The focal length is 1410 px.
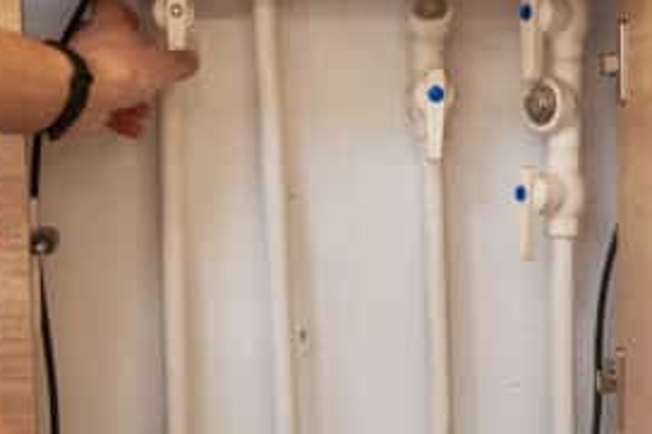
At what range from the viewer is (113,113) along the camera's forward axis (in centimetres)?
142

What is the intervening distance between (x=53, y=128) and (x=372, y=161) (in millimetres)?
380

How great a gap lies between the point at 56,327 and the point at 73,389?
2.8 inches

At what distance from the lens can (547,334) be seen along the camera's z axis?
1.60m

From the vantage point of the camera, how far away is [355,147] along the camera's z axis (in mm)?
1560

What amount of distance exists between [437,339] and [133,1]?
489 mm

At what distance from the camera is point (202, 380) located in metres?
1.57

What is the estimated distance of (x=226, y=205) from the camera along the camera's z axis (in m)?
1.55

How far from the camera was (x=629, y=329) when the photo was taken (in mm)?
1320

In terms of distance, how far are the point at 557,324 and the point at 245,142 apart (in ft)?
1.30

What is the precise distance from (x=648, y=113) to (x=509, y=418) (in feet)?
1.70

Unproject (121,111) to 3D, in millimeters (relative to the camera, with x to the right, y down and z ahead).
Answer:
(-203, -104, 1428)

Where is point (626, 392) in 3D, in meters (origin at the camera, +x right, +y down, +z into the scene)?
(0.29, 0.17, 1.33)

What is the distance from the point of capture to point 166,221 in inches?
59.4

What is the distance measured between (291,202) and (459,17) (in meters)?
0.27

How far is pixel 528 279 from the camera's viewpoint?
1.59 metres

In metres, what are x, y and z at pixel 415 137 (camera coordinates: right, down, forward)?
(0.10, -0.09, 1.56)

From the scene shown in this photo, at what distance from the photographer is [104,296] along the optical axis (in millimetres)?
1546
